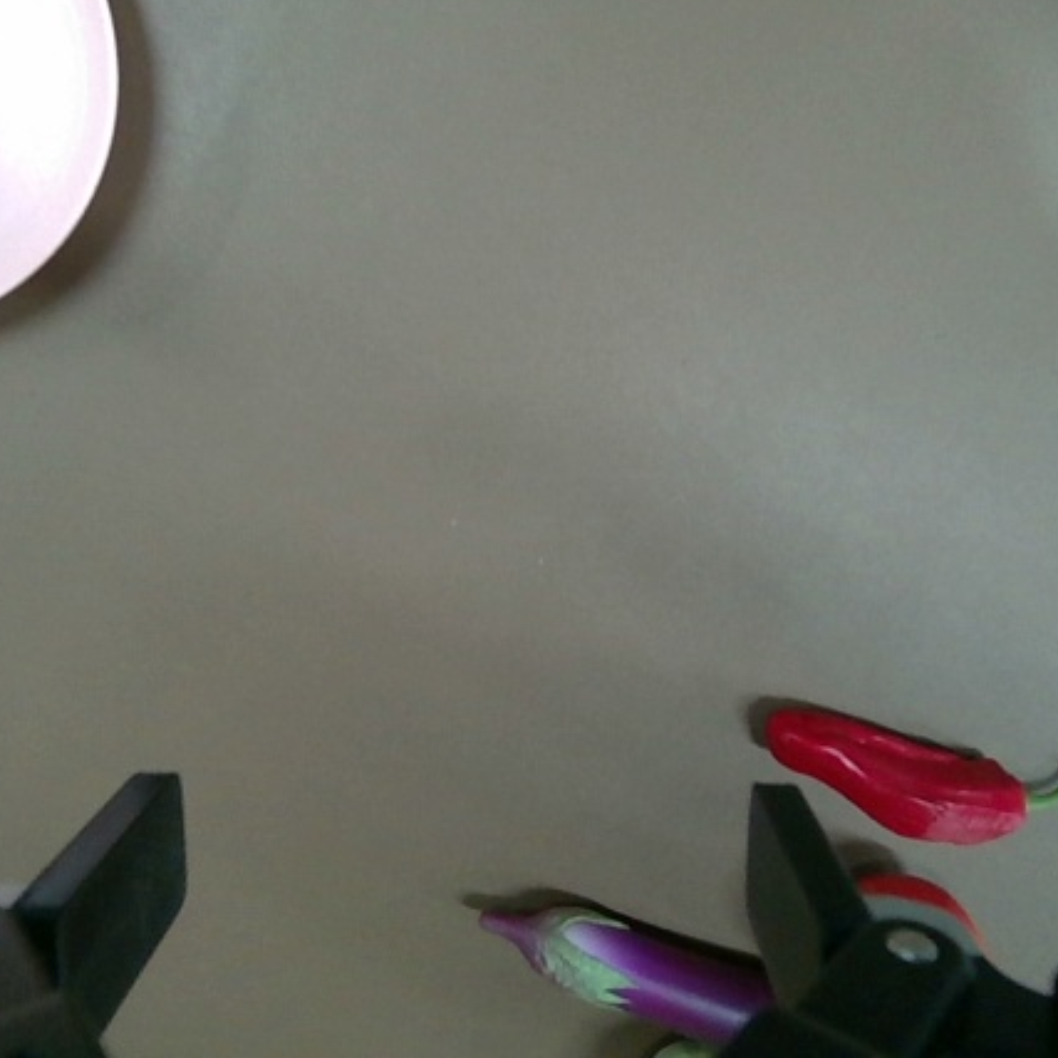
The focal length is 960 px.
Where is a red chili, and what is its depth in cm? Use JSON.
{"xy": [920, 786], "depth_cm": 44.6}
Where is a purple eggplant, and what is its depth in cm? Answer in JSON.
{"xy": [655, 977], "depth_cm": 45.2}
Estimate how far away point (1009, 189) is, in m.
0.42
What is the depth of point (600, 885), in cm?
47.5
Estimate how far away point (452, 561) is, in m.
0.43
